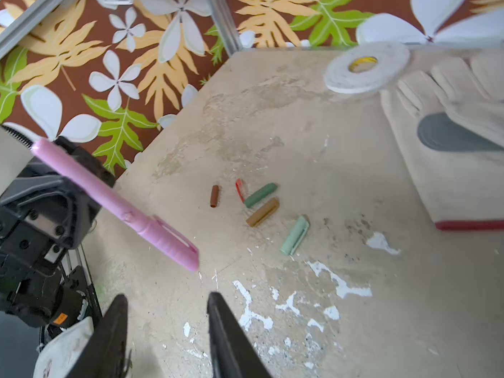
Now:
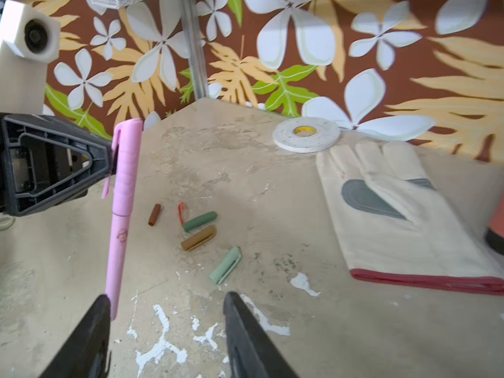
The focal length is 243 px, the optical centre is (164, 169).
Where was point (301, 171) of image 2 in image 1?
[364, 115]
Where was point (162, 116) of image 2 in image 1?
[198, 86]
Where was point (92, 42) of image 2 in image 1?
[114, 40]
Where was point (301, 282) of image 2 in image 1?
[378, 241]
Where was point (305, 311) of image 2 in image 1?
[385, 270]
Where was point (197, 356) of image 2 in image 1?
[282, 322]
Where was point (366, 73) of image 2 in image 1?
out of view
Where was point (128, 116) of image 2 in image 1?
[164, 98]
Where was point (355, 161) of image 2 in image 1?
[433, 89]
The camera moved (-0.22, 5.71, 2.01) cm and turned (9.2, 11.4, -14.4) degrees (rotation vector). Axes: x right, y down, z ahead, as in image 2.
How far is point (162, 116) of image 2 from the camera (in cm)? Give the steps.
In image 1: (198, 86)
Lens distortion: small, but non-square pixels can throw off triangulation
Depth ~ 82.6 cm
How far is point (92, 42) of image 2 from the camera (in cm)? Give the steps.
In image 1: (114, 40)
Lens distortion: small, but non-square pixels can throw off triangulation
Depth ~ 62.7 cm
